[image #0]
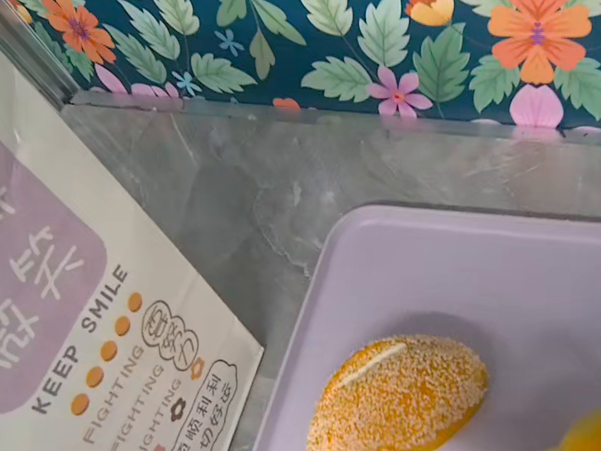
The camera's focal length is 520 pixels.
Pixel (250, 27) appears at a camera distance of 48.4 cm.
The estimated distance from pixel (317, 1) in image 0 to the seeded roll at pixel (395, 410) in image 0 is 31.1 cm.
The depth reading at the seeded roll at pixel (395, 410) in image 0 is 26.8 cm.
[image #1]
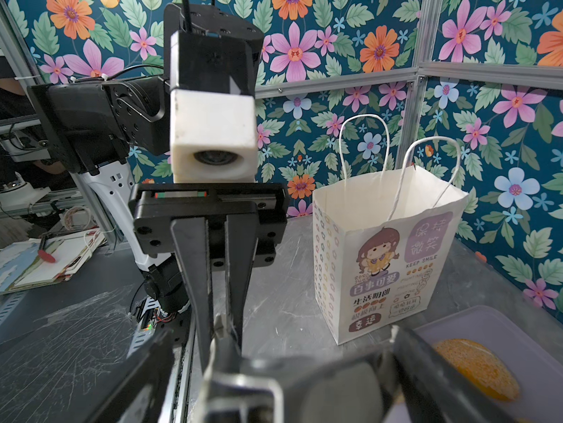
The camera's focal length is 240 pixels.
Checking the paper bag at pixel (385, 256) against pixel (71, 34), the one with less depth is the paper bag at pixel (385, 256).
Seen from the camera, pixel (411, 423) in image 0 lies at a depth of 26.7 cm.
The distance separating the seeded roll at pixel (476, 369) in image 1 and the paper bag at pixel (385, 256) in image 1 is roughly 21.5 cm.
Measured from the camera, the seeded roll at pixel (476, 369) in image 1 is 37.1 cm away.
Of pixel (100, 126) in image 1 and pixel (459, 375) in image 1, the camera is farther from pixel (100, 126) in image 1.
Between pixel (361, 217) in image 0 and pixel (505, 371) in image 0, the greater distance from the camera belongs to pixel (361, 217) in image 0.
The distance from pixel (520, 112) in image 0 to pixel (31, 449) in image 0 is 39.1 cm.
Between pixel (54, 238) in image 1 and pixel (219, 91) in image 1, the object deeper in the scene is pixel (54, 238) in image 1.
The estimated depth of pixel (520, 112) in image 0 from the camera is 41.4 cm.
